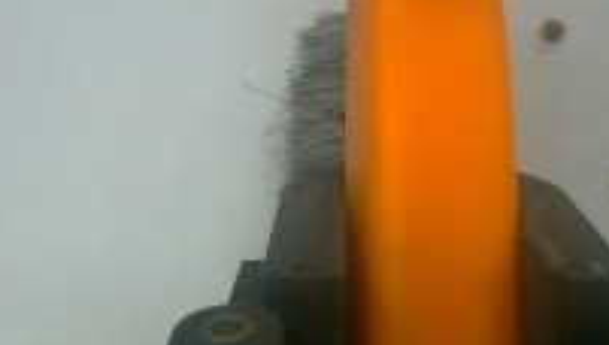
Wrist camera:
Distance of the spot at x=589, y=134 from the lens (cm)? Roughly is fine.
14
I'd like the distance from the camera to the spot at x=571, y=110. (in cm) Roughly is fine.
14
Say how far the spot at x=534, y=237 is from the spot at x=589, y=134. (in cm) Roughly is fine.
7
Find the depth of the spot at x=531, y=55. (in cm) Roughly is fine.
15
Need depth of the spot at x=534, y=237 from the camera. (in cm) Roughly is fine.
8
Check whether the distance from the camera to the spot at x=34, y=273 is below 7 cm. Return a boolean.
False
